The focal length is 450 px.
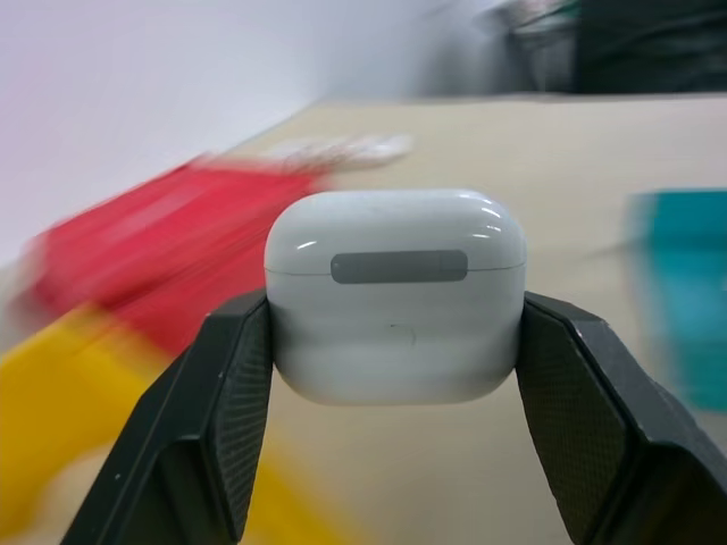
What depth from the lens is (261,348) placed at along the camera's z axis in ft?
0.288

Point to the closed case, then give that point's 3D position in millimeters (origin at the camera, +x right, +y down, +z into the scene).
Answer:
[397, 295], at (8, 4, 84)

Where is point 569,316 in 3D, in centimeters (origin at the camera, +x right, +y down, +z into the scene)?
(3.7, 0.7, 7.8)

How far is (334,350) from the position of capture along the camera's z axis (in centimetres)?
8.8

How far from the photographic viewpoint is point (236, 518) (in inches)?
2.61

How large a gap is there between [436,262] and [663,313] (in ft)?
0.777

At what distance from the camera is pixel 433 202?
8.4cm

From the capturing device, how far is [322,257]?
0.083 metres

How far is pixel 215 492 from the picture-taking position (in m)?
0.061

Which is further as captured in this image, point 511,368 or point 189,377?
point 511,368

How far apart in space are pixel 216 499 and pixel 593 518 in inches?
2.12

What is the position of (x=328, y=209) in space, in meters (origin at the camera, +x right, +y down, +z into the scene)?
(-0.005, -0.013, 0.086)

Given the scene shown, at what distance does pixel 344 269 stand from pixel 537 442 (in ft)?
0.162

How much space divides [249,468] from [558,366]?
5.5 centimetres

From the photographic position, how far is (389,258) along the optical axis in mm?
83

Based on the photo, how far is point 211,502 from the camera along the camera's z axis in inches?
2.43
